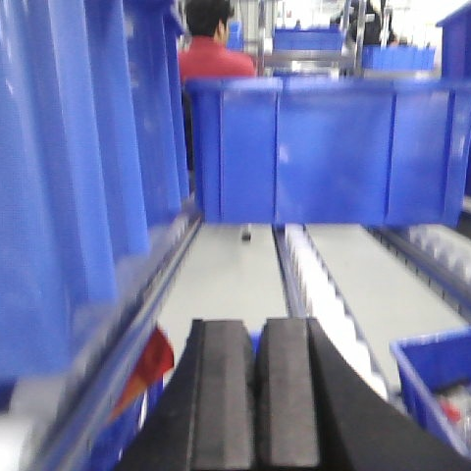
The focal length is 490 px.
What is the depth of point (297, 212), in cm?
60.8
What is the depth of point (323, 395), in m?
0.085
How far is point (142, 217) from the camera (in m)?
0.361
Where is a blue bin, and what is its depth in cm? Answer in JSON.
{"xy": [294, 149], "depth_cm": 58.4}
